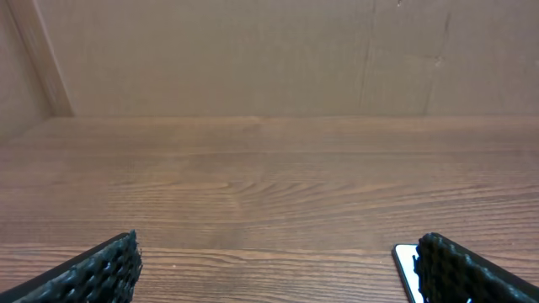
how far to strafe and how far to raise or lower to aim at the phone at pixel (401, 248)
13.6 cm to the right; 14.3 cm down

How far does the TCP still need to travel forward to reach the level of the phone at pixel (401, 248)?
Roughly 14.0 cm

